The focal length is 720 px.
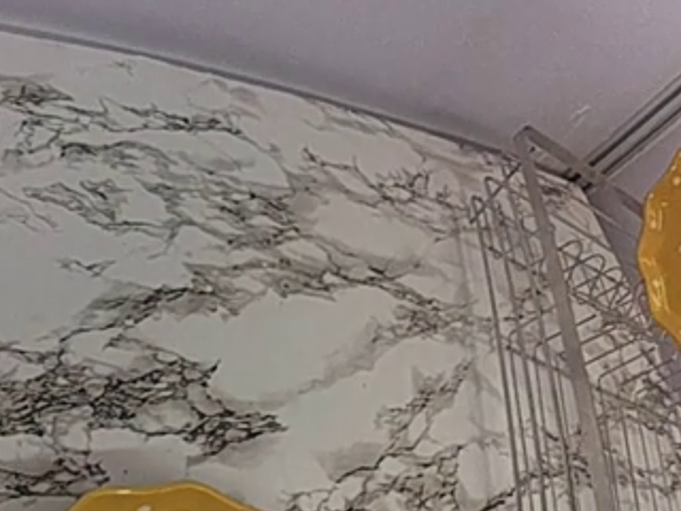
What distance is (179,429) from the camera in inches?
15.26

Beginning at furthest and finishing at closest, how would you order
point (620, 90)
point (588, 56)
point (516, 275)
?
point (620, 90) > point (588, 56) > point (516, 275)

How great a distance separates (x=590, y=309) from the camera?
752 millimetres

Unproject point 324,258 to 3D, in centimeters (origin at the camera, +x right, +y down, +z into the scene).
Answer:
(-1.2, 0.2, 54.2)

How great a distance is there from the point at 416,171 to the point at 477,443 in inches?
11.13

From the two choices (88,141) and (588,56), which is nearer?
(88,141)

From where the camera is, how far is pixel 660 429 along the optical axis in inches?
27.63

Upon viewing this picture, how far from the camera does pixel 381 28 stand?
649 millimetres

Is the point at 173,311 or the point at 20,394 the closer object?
the point at 20,394

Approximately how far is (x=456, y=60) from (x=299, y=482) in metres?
0.47

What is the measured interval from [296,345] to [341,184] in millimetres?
183

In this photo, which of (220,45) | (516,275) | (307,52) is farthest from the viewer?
(516,275)

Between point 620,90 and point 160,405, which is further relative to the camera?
point 620,90

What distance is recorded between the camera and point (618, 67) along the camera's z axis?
2.584 ft

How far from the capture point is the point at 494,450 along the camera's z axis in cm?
52.7

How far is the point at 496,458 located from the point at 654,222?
228 mm

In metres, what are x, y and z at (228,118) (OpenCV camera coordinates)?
(-0.090, -0.112, 0.574)

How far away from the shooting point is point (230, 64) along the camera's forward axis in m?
0.63

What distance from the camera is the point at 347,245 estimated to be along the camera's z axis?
0.56 m

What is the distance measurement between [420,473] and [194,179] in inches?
10.29

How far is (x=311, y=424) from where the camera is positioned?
44.4 cm

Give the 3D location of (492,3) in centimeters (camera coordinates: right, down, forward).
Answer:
(14.7, -24.5, 65.8)

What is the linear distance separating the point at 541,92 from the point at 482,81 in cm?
9.0
